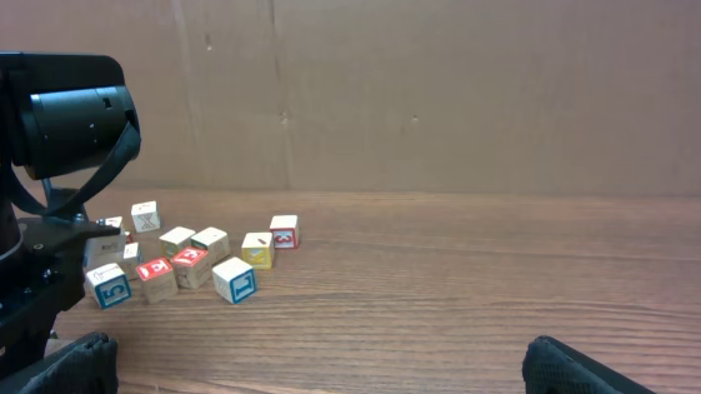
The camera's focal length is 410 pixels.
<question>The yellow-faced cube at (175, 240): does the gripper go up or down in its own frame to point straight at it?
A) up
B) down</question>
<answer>B)</answer>
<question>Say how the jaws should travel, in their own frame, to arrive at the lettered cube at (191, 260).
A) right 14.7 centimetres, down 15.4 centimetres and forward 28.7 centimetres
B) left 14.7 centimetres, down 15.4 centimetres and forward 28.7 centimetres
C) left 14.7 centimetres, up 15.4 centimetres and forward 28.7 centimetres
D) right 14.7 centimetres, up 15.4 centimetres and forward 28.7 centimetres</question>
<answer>B)</answer>
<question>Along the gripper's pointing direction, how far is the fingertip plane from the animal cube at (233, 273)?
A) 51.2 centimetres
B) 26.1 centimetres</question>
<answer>B)</answer>
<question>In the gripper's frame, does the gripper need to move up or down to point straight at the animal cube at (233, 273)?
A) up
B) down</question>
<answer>B)</answer>
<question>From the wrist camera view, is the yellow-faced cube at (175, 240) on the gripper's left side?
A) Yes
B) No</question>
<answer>A)</answer>
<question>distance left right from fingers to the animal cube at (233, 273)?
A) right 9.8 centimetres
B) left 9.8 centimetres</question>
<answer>B)</answer>
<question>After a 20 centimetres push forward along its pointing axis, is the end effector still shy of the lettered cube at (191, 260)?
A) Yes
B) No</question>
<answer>A)</answer>
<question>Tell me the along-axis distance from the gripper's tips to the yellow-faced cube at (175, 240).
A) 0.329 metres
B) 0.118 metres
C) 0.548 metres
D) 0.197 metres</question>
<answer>A)</answer>
